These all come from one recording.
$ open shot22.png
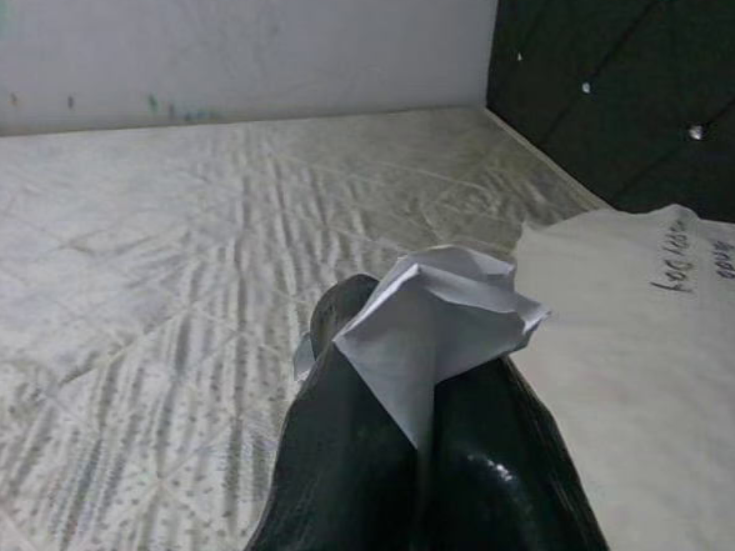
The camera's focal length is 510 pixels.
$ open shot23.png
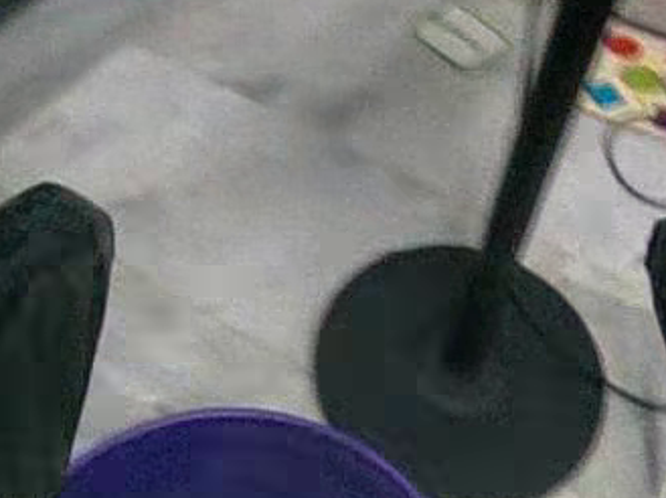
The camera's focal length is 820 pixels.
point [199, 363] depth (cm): 82.2
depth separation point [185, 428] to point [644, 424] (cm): 33.8
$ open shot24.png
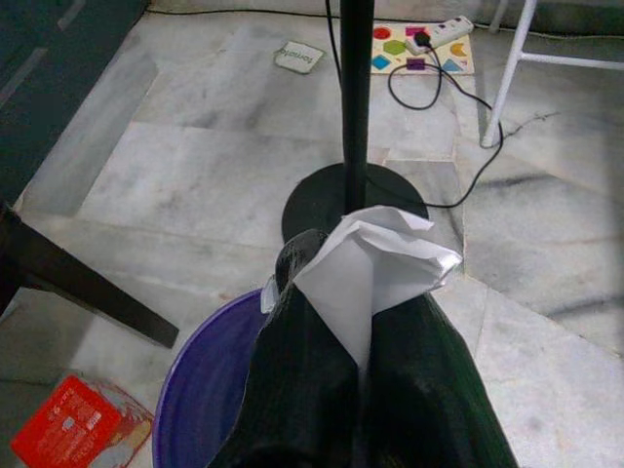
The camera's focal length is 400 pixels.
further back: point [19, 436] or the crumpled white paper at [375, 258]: point [19, 436]
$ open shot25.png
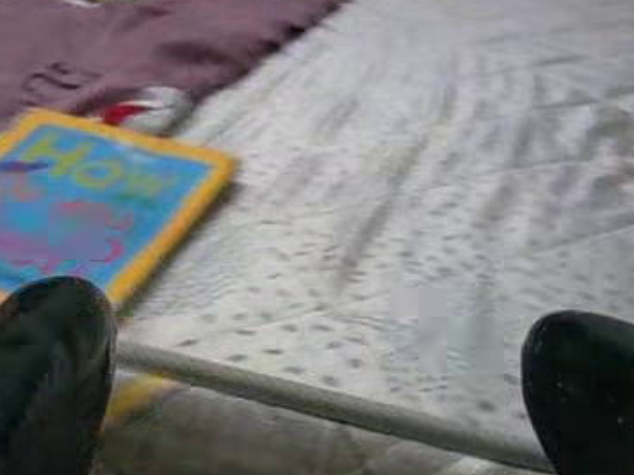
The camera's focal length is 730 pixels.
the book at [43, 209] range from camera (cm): 42.3
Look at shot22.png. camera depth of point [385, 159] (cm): 104.8
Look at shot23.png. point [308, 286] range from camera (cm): 87.5
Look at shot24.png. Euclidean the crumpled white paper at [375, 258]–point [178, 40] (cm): 121.9
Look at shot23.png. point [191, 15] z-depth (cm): 110.5
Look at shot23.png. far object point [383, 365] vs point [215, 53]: point [215, 53]
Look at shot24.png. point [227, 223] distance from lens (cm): 81.5
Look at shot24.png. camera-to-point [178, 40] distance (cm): 109.6
